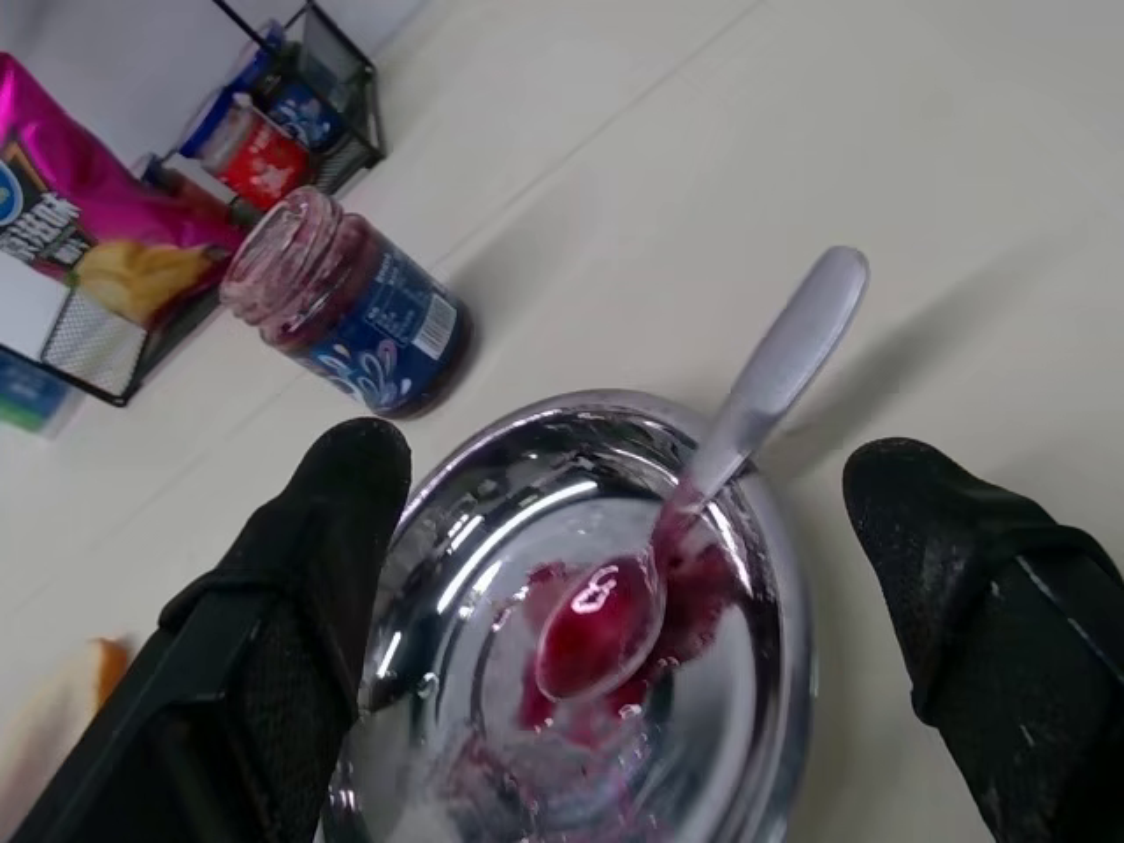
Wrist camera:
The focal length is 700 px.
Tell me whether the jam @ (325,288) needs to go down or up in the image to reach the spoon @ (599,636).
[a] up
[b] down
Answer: [b]
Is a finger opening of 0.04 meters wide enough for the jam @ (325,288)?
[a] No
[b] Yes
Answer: [a]
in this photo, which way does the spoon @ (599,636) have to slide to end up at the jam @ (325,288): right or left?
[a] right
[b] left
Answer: [b]
